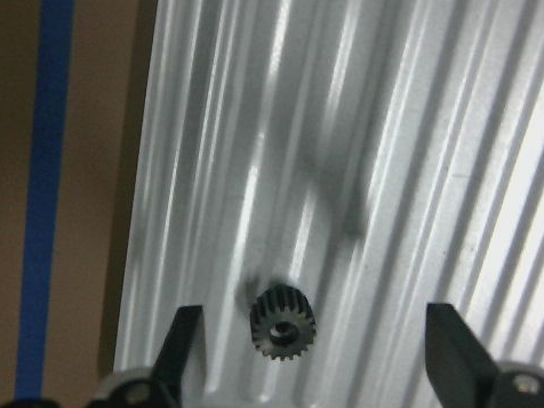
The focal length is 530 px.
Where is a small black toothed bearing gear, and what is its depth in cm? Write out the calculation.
Location: (280, 316)
Edge pixels: (282, 285), (282, 359)
Size in pixels = 359 - 285 = 74 px
Actual size ~ 2.4 cm
Distance from the camera = focal length * actual size / size in pixels = 530 * 2.4 / 74 = 17.2 cm
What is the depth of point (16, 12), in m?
0.159
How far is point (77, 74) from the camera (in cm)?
16.4
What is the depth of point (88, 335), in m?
0.190
